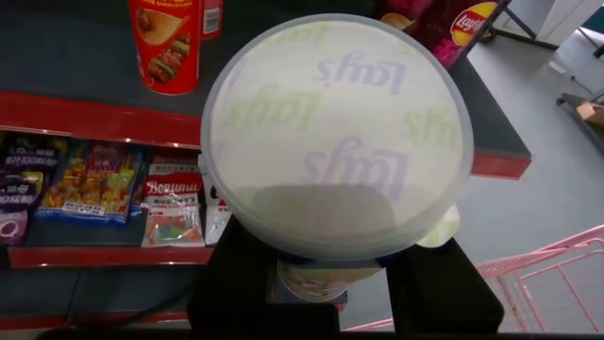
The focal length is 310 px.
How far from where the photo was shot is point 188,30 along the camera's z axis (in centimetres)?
31.3

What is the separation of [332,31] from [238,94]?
32 millimetres

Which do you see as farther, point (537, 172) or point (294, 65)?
point (537, 172)

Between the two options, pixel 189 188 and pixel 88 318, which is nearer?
pixel 189 188

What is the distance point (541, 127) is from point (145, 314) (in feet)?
9.74

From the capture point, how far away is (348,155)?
73 mm

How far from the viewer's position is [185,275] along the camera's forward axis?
1009mm

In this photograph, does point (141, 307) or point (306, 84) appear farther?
point (141, 307)

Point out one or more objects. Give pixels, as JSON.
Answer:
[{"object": "pink cart", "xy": [557, 274]}]

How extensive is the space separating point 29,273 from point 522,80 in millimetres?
3538

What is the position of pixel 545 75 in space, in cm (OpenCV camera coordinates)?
(234.7, -93.6, 297.1)

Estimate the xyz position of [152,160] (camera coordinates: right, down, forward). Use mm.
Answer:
(-360, -30, 756)

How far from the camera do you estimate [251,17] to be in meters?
0.52

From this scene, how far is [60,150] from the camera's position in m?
0.70

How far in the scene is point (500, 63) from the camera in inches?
111.06

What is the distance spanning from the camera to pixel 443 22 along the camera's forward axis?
1.133ft

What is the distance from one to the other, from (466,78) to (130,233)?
2.530 feet

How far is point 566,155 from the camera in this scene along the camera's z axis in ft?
7.71
